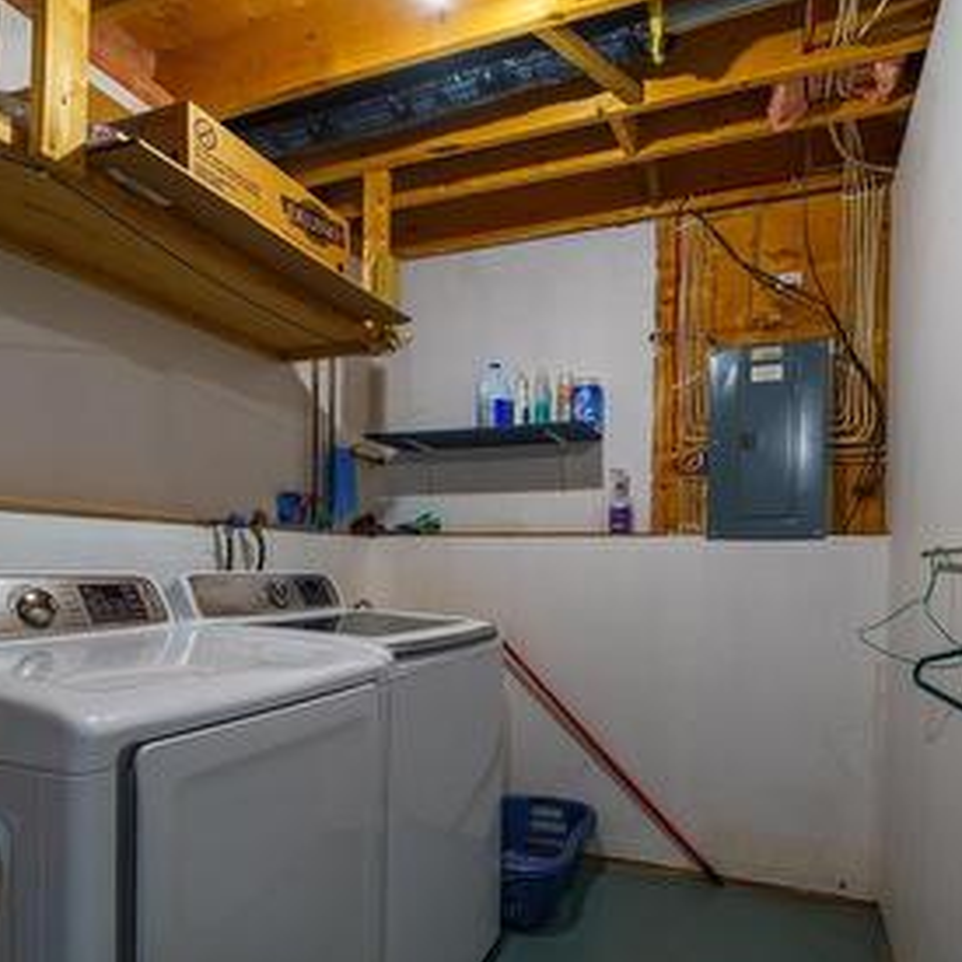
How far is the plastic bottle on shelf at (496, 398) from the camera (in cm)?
292.6
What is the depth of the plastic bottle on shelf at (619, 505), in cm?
280.1
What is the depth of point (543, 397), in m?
2.88
